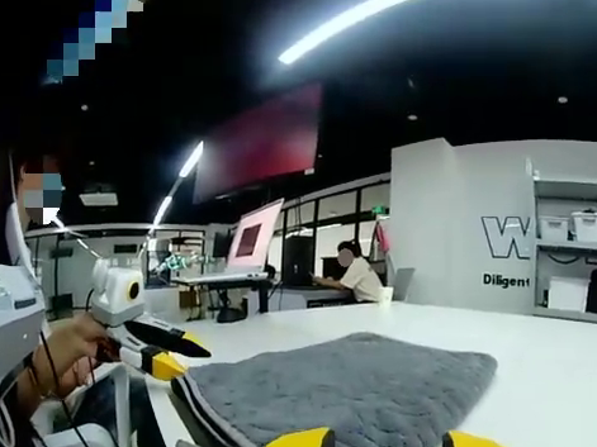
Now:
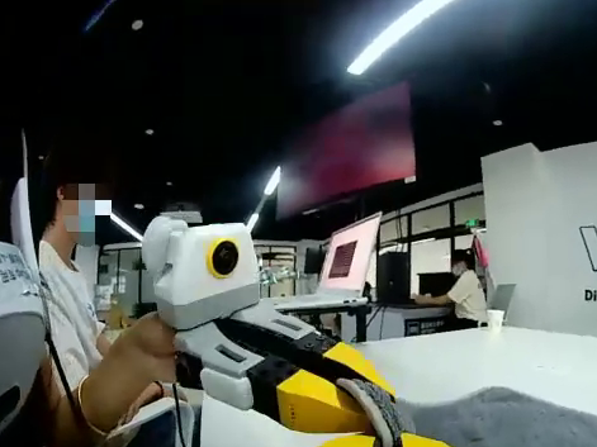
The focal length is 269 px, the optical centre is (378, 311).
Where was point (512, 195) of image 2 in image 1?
[418, 185]
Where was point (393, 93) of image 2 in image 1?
[309, 92]
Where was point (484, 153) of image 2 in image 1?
[395, 145]
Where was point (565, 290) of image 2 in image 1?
[465, 274]
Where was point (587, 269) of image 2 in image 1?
[486, 255]
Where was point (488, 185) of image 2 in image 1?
[396, 175]
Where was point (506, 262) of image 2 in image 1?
[407, 248]
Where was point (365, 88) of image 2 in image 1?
[290, 83]
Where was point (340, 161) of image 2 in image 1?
[253, 152]
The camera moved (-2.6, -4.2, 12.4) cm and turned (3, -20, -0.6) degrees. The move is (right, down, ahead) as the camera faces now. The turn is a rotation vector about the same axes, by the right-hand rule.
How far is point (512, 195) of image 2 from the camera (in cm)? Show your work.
In image 1: (418, 185)
Lens distortion: too large to triangulate
Depth ~ 247.7 cm
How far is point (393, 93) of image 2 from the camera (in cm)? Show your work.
In image 1: (309, 92)
Lens distortion: too large to triangulate
Depth ~ 58.6 cm
